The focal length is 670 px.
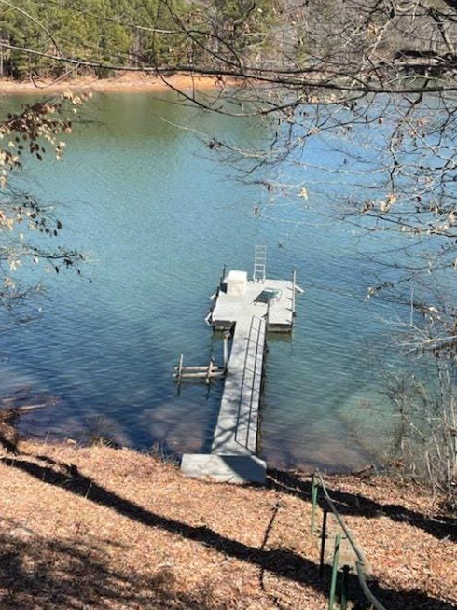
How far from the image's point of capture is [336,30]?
235 inches

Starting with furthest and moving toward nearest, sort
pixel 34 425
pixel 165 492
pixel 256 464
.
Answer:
pixel 34 425
pixel 256 464
pixel 165 492

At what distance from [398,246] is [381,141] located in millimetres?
10889

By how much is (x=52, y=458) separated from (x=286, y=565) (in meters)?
5.37

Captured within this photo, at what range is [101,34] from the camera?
445 cm

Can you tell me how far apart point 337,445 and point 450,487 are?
5505 millimetres

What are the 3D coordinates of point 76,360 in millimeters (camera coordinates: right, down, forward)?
(-4164, 1516, 18229)

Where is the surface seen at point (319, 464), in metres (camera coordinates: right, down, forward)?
(1.85, 3.25, 13.51)

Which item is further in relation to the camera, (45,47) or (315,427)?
(315,427)

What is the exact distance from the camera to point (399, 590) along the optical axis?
6160 millimetres

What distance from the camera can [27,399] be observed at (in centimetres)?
1614

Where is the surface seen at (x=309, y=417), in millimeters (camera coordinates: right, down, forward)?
(1920, 2673, 15818)

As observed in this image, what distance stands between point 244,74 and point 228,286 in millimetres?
19727

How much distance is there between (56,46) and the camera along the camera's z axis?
3505 mm

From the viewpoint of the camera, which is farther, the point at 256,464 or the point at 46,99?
the point at 256,464

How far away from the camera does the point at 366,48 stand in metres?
5.10

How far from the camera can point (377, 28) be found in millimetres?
5356

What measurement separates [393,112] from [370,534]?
15.4 feet

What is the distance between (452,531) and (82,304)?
1563cm

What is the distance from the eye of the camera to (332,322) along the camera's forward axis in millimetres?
21047

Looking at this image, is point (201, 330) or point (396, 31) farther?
point (201, 330)

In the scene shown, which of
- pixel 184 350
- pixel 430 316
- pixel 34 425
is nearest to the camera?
pixel 430 316

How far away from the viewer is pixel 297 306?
75.1 ft
